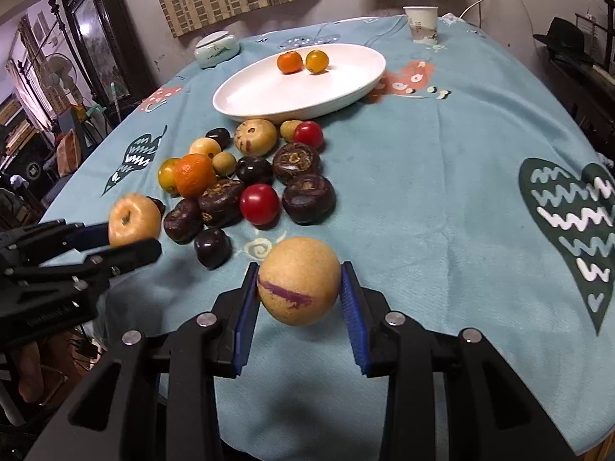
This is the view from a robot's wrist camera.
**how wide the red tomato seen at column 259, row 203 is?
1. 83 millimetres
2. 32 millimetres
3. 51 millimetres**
2

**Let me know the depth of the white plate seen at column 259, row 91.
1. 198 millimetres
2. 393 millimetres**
2

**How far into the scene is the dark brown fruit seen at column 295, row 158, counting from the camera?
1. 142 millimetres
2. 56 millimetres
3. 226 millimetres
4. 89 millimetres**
3

